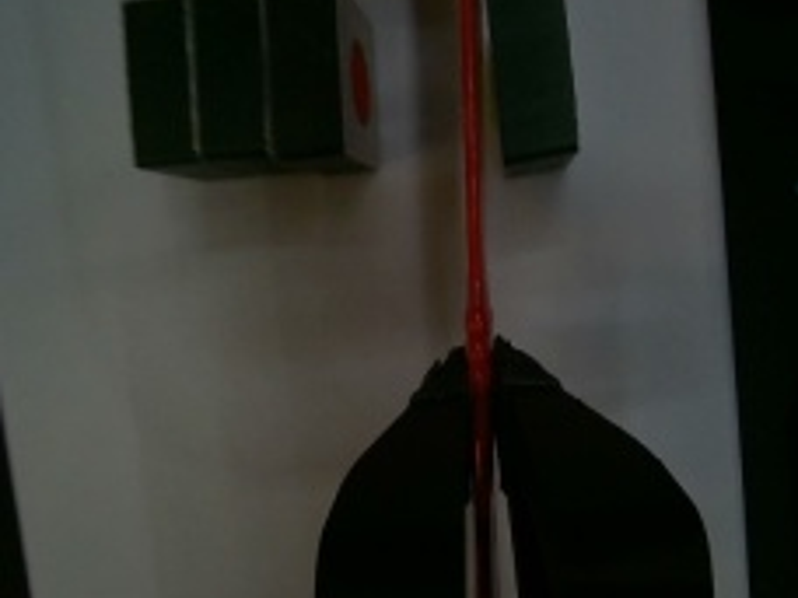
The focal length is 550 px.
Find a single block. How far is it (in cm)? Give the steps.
Position in the image: (530, 64)
Edge pixels: (490, 73), (567, 65)
Size in the image = √((567 - 490)² + (73 - 65)²) = 77 px
True size ≈ 2.1 cm
Distance from the camera = focal length × true size / size in the image = 550 × 2.1 / 77 = 15.0 cm
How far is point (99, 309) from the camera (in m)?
0.222
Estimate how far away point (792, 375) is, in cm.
18.7
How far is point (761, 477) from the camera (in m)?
0.190
